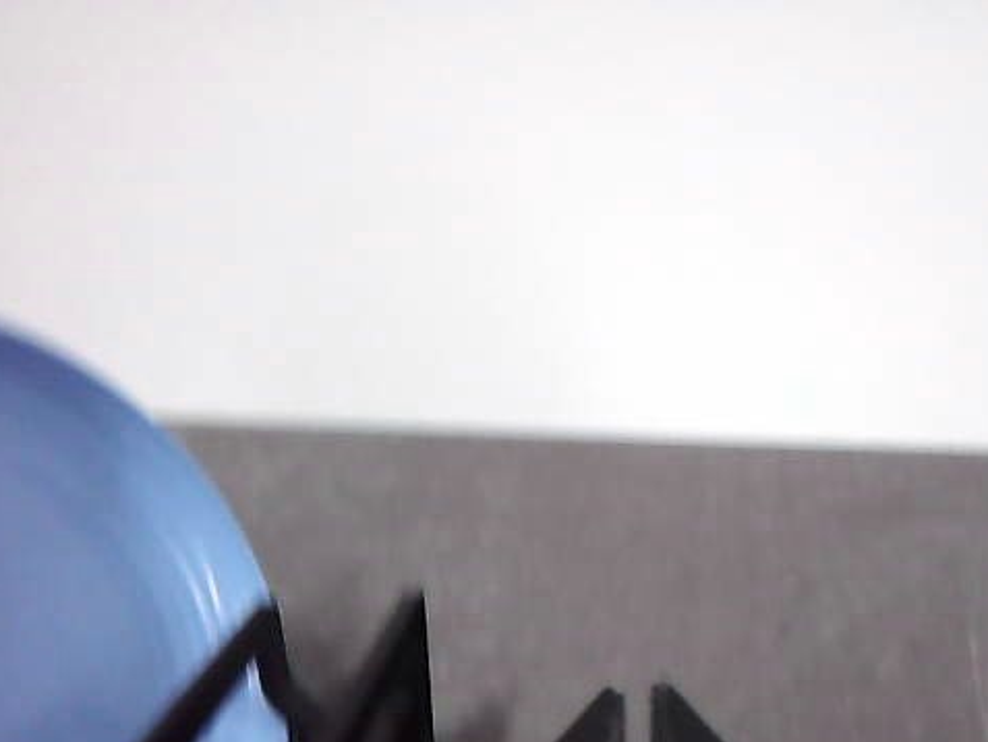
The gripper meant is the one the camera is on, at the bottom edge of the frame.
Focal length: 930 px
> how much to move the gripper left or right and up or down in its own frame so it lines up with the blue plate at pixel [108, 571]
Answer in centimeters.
left: 19.1 centimeters; down: 7.7 centimeters
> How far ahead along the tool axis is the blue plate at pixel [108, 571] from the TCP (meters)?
approximately 0.204 meters
